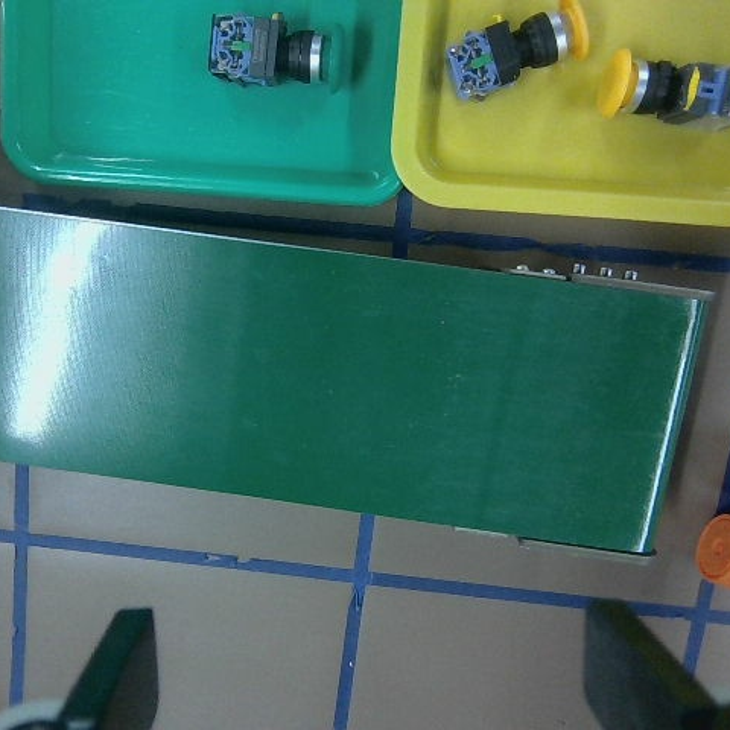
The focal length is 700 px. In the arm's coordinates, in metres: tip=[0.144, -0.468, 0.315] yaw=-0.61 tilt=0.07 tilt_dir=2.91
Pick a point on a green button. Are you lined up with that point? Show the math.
Green button: at (274, 52)
Where the gripper would land: (364, 414)
Gap right in the image ≈ -0.050 m
Gap up in the image ≈ 0.211 m
Image right, in the arm's axes = (cos(yaw), sin(yaw)) = (cos(-0.61), sin(-0.61)) = (0.820, -0.573)
Image up, in the arm's axes = (-sin(yaw), cos(yaw)) = (0.573, 0.820)
Move = gap right × image right + gap up × image up = -0.050 × (0.820, -0.573) + 0.211 × (0.573, 0.820) = (0.080, 0.202) m
Target = tip + move = (0.144, -0.468) + (0.080, 0.202) = (0.224, -0.266) m
Length of the move = √(0.080² + 0.202²) = 0.217 m
Lined up (within 0.02 m)? 0.217 ≥ 0.02, so no
